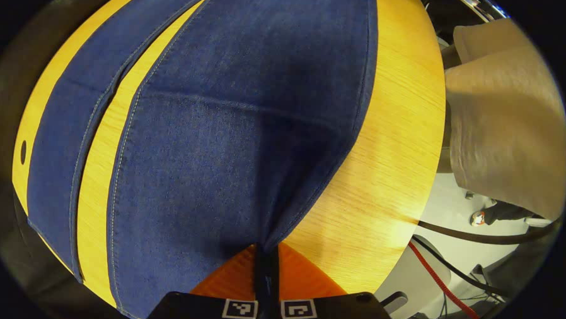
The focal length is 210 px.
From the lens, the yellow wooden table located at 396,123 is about 5.9in away.
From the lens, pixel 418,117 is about 6.0in away.
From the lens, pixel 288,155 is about 5.6in away.
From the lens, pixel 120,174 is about 5.6in away.
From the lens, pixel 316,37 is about 6.0in away.
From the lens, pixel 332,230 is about 5.6in away.
